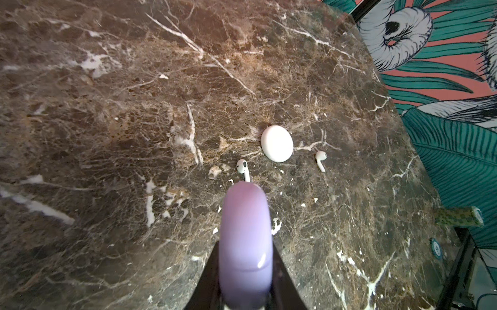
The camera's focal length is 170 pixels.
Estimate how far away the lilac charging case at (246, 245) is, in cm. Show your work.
True size ≈ 2.0 cm
Endpoints: (219, 245), (272, 245)
Apparent size = 272 − 219 = 53 px
Depth = focal length × true size ÷ apparent size = 170 × 2.0 ÷ 53 = 6.4 cm
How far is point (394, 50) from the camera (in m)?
0.58
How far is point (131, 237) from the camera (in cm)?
15.1
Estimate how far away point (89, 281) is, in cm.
13.2
